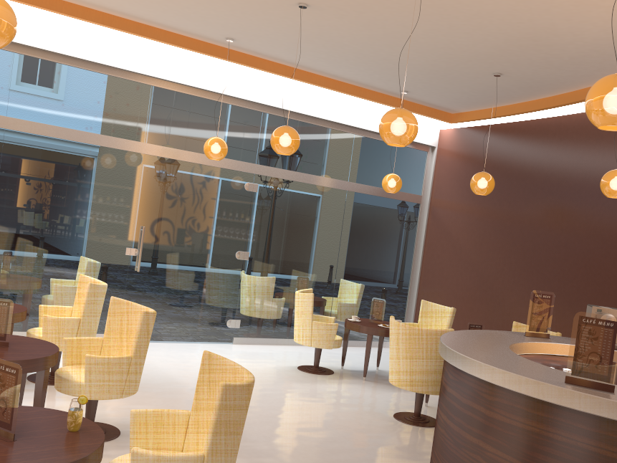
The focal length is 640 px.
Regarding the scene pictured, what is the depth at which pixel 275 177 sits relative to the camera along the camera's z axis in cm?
942

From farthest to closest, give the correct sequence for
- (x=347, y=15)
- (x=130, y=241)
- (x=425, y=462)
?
(x=130, y=241) > (x=347, y=15) > (x=425, y=462)

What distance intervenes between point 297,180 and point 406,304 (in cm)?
302

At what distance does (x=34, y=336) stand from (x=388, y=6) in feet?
15.0

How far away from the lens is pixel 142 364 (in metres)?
4.90

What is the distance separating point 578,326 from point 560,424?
1.82 ft

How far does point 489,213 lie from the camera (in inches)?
381

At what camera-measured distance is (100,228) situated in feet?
26.9

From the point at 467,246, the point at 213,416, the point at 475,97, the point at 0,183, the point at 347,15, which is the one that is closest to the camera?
the point at 213,416

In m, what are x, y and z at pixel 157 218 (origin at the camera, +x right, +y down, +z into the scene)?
(-2.03, -0.17, 8.57)

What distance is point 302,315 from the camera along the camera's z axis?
7.94 meters

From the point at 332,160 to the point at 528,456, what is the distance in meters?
6.84

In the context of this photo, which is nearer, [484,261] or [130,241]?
[130,241]

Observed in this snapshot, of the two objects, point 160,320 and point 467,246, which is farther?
point 467,246

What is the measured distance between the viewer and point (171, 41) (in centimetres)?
798

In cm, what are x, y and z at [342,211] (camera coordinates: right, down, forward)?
(55, -32, 1008)

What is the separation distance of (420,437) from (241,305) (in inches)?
160

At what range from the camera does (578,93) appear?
316 inches

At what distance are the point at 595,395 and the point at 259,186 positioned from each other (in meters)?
6.57

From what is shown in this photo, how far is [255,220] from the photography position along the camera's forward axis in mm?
9311

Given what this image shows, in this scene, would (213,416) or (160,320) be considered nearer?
(213,416)

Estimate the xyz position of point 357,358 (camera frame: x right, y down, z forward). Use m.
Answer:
(0.73, 1.89, 9.42)

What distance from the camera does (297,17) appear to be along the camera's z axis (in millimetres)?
6795
